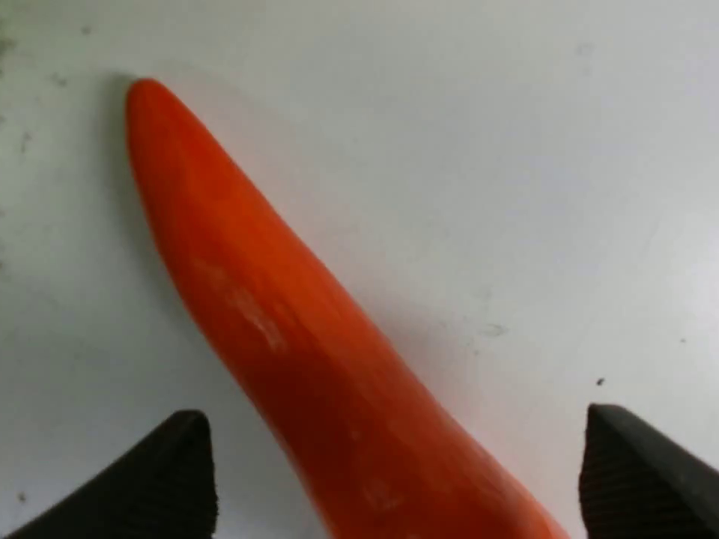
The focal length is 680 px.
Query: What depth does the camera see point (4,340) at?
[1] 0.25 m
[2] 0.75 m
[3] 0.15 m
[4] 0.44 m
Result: [3]
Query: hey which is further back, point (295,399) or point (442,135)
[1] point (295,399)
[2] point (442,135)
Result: [2]
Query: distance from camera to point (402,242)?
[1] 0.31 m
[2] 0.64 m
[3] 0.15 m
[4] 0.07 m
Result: [3]
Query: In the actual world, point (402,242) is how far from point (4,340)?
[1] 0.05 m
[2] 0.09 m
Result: [2]
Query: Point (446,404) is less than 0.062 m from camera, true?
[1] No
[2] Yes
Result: [1]
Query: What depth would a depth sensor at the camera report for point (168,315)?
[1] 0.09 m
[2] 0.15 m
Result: [2]
